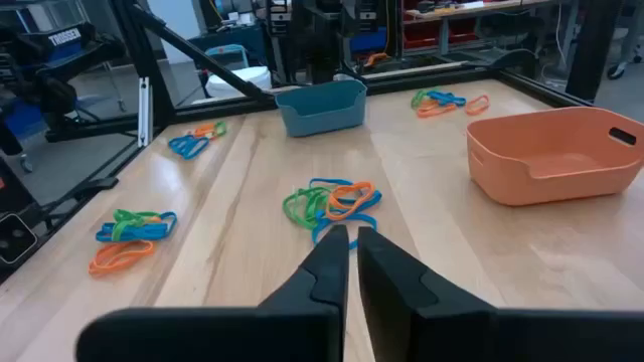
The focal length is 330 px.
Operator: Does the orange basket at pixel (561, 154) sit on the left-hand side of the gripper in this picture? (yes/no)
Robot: No.
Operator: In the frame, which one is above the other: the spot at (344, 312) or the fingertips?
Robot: The fingertips.
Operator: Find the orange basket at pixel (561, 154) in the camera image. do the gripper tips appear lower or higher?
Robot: Lower.
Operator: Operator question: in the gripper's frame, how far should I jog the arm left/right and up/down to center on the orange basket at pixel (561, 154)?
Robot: 0.270 m to the right, then 0.047 m down.
